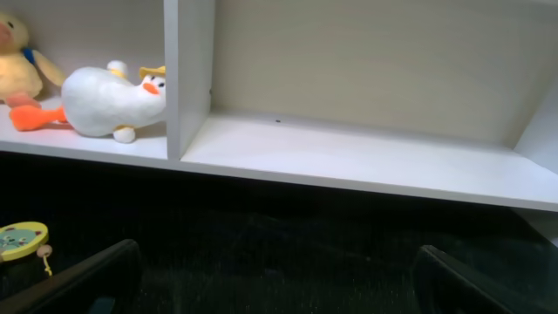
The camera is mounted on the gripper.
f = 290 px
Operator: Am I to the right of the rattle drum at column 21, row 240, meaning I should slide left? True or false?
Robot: True.
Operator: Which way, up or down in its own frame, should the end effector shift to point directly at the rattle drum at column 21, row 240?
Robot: Down.
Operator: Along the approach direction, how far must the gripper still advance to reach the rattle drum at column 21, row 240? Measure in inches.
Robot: ~5.2 in.
